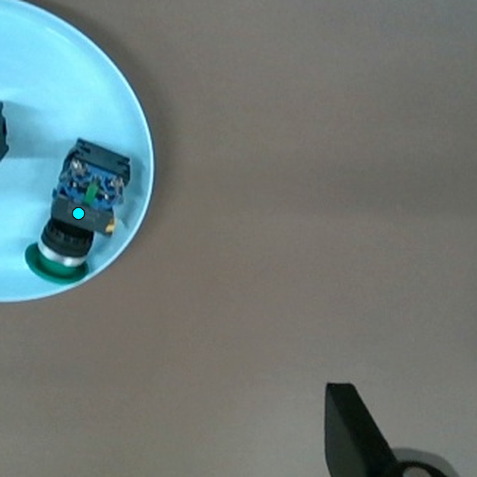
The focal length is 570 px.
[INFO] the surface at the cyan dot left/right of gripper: left
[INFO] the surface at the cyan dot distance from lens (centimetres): 31.2
